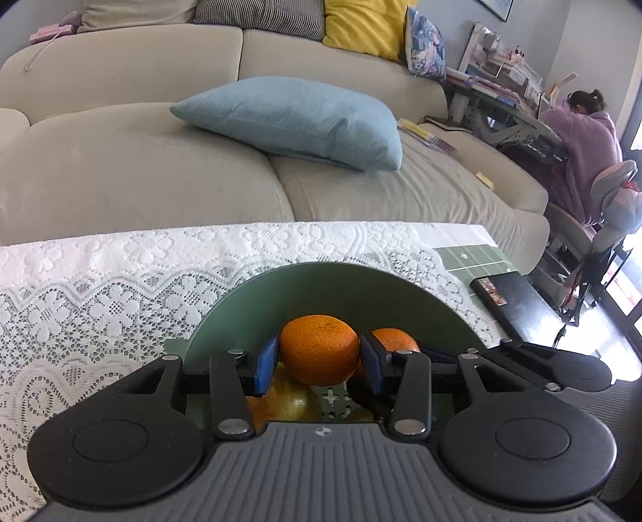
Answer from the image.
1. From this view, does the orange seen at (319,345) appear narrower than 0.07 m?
Yep
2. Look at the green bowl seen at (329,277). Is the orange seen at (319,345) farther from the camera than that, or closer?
Closer
